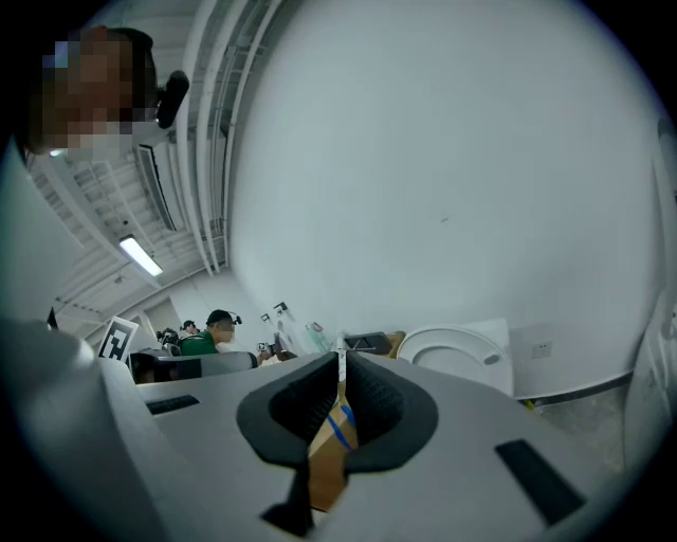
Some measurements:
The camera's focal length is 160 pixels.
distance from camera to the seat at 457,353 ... 36.1 cm
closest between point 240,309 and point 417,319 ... Point 417,319
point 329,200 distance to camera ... 75.3 cm
